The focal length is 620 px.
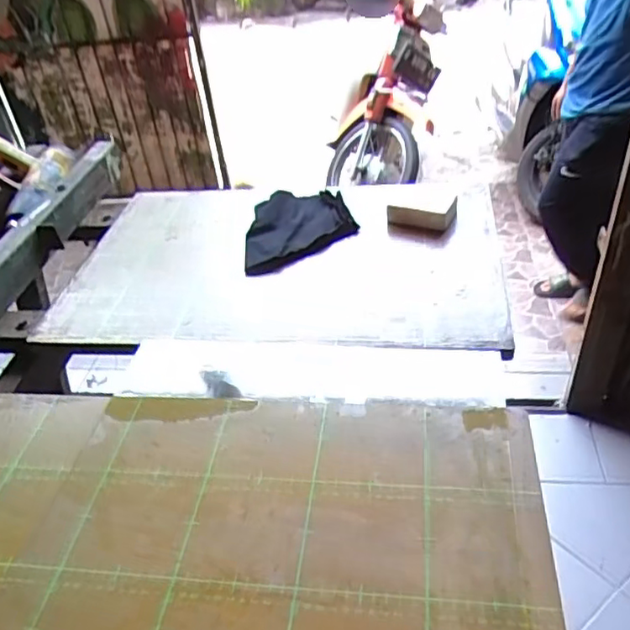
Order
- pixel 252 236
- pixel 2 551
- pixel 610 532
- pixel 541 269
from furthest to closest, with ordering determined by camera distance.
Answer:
1. pixel 541 269
2. pixel 610 532
3. pixel 252 236
4. pixel 2 551

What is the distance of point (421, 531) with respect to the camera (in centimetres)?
51.3

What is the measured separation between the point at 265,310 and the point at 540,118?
7.344ft

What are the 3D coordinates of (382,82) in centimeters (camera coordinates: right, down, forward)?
(28.5, -98.0, 260.9)

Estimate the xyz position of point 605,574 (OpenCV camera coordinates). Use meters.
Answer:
(0.658, 0.587, 1.401)

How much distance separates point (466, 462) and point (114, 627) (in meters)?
0.323

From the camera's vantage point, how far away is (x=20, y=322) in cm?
84.1

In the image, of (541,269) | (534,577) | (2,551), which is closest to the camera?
(534,577)

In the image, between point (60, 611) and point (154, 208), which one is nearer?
point (60, 611)

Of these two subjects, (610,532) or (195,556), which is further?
(610,532)

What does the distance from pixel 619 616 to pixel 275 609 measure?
1.199m

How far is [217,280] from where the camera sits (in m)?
0.855

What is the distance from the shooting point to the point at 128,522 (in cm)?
55.0

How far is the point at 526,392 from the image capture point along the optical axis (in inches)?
73.40

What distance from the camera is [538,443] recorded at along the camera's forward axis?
5.466ft

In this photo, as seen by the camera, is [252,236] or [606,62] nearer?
[252,236]

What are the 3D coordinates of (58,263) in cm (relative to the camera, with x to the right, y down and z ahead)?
(-114.3, -23.0, 275.5)

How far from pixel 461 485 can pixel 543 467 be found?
1.198 m

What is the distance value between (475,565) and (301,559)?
140 mm

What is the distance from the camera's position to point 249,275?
0.850m

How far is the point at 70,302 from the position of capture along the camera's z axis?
0.832 m

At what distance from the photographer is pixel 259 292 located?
34.25 inches

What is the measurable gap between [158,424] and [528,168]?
235.1 cm
